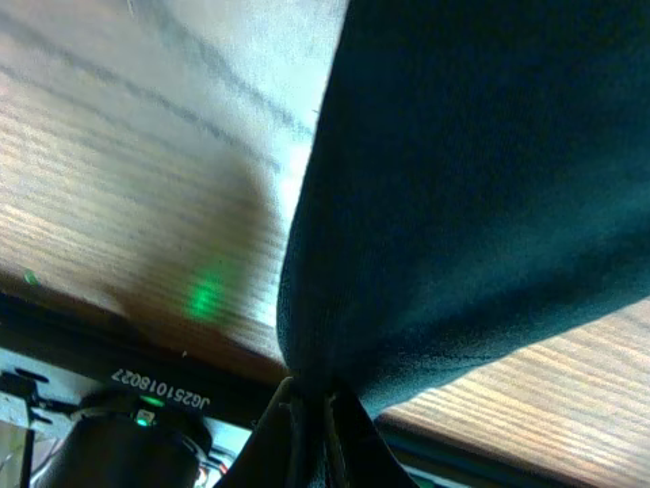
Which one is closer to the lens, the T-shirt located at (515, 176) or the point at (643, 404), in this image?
The T-shirt located at (515, 176), I think.

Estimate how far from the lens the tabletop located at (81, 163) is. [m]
Somewhere near 0.16 meters.

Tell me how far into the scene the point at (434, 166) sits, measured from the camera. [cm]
It's about 14 centimeters away.

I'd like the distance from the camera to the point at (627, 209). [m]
I'd estimate 0.15 meters.

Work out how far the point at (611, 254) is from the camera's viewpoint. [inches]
I'd estimate 6 inches.

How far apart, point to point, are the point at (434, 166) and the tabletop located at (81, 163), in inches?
About 5 inches, straight-line.

